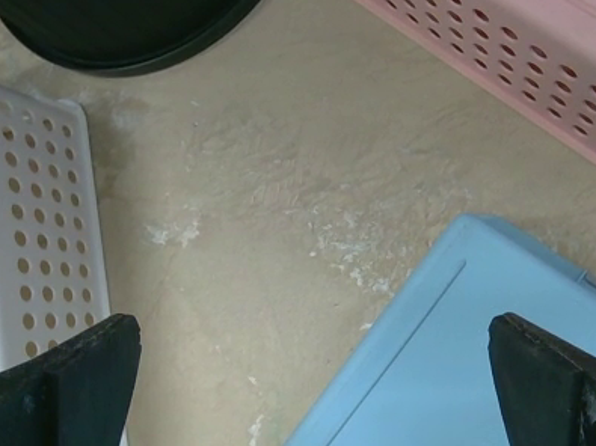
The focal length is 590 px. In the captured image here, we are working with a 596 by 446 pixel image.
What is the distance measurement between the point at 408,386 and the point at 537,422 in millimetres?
112

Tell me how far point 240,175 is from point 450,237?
158mm

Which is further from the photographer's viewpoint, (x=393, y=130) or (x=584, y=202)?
(x=393, y=130)

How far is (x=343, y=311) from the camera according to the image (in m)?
0.319

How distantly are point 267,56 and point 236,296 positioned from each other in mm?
142

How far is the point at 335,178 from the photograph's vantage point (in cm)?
33.1

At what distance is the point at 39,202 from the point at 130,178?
5.7 centimetres

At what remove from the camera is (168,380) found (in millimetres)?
347

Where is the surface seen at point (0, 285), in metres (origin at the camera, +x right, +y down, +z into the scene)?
(-0.149, 0.032, 0.299)

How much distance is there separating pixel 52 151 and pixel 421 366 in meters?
0.260

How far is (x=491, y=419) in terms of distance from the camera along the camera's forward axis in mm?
212

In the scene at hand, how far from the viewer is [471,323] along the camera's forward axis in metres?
0.219

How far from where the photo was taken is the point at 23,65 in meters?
0.414

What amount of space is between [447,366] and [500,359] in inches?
3.31

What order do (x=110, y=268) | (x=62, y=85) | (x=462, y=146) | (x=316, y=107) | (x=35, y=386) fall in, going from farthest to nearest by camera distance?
(x=62, y=85), (x=110, y=268), (x=316, y=107), (x=462, y=146), (x=35, y=386)

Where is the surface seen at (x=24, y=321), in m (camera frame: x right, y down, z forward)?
(-0.141, 0.051, 0.307)

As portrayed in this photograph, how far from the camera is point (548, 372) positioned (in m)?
0.110

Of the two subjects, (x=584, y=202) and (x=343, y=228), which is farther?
(x=343, y=228)

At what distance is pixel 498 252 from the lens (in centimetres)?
22.0

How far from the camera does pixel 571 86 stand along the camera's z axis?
25.0cm

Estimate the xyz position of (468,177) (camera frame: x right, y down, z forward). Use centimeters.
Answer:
(8.9, -2.4, 30.8)

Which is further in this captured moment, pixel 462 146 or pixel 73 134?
pixel 73 134

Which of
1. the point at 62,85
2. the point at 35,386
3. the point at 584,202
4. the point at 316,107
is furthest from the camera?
the point at 62,85
